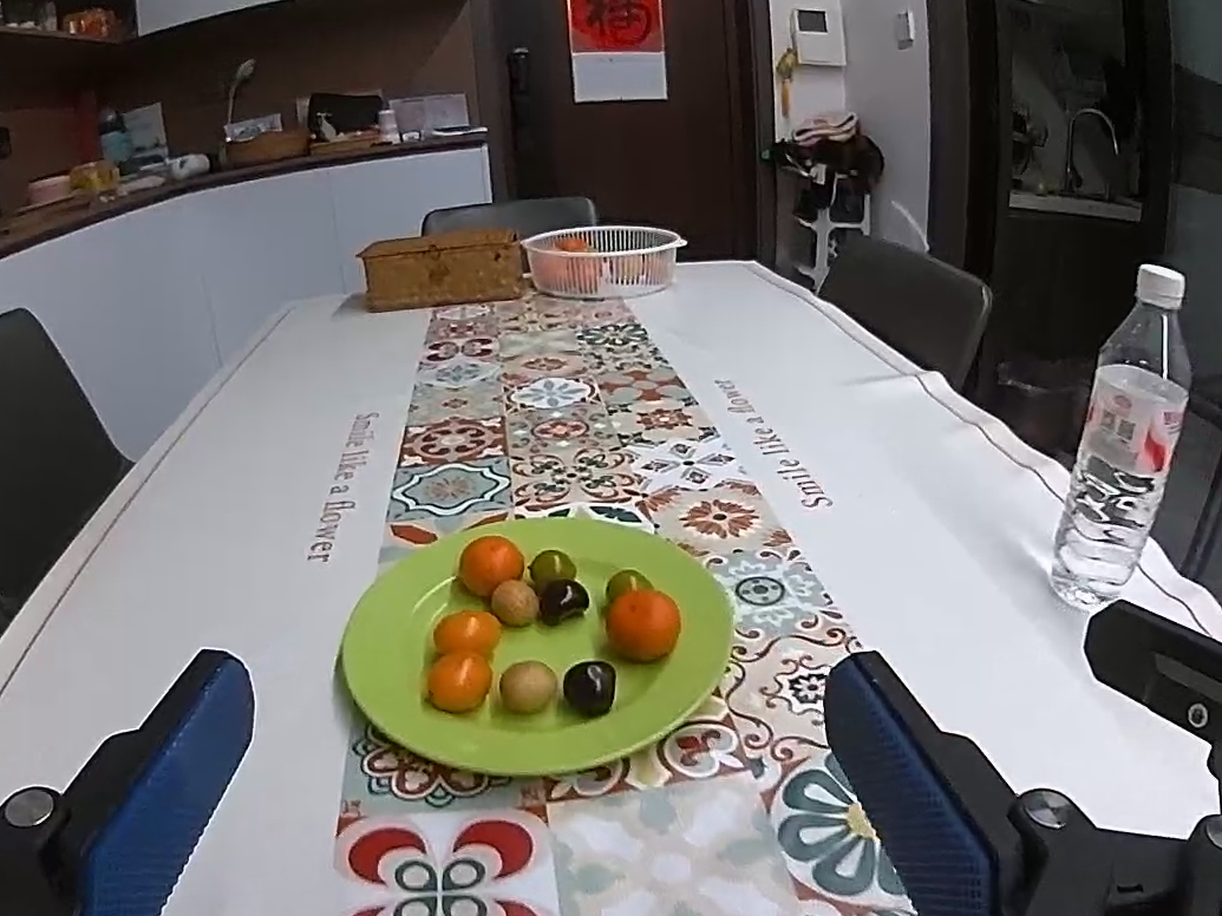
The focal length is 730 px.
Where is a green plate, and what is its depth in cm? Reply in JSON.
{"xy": [385, 640], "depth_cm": 40.4}
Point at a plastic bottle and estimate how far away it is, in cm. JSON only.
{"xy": [1139, 394], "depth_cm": 31.2}
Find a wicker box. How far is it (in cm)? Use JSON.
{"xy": [451, 267], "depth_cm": 112.1}
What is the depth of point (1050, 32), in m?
1.951
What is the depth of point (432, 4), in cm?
195.9
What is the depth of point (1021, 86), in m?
2.058
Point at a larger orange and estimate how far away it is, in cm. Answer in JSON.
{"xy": [641, 619], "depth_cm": 37.6}
